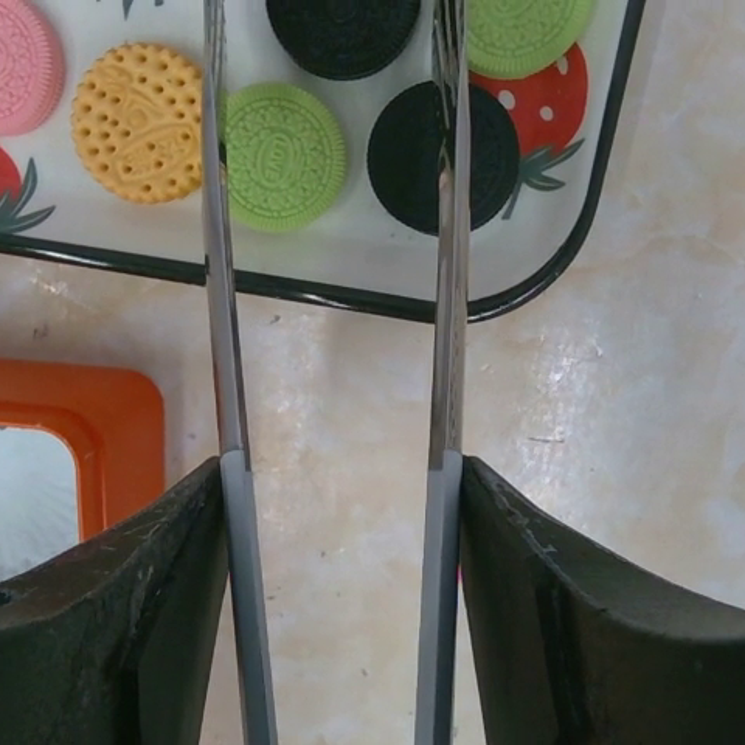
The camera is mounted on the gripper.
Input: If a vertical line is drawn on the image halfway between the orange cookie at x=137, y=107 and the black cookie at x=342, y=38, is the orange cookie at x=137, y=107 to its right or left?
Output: Left
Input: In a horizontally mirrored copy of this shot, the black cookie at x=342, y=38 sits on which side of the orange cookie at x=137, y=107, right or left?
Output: Left
